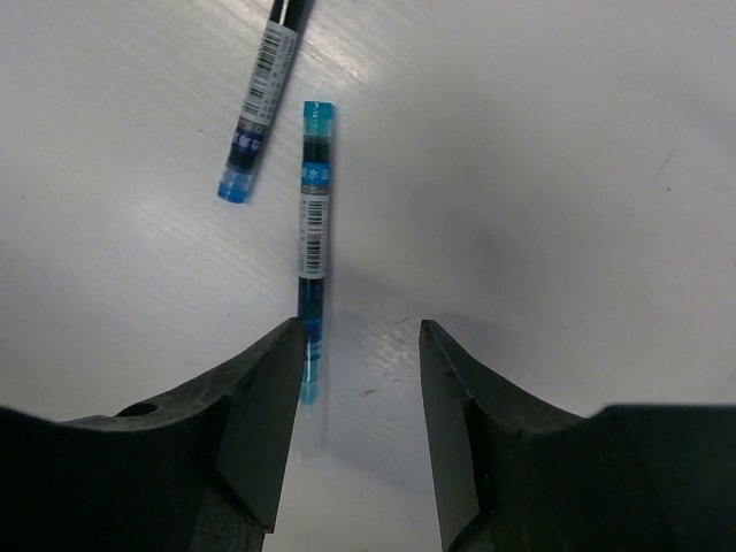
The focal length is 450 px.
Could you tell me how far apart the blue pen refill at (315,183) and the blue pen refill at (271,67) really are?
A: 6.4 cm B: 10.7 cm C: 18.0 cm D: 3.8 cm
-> D
